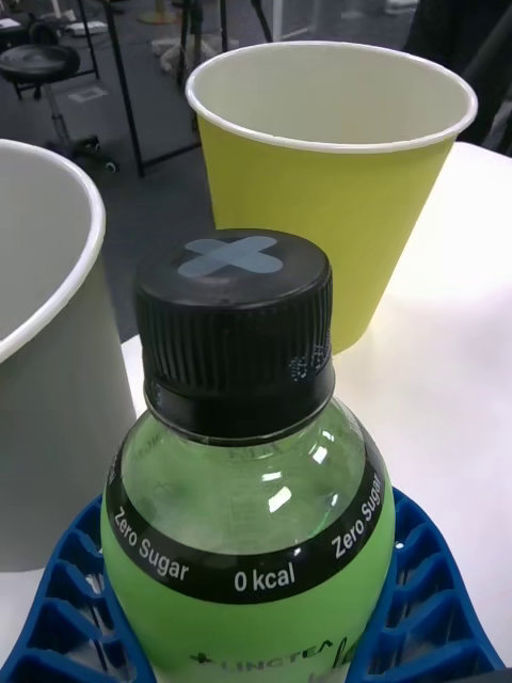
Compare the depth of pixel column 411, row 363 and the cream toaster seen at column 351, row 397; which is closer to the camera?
No cream toaster in view

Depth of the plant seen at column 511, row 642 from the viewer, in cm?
No plant visible

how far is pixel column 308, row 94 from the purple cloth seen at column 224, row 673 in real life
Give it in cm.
Not visible

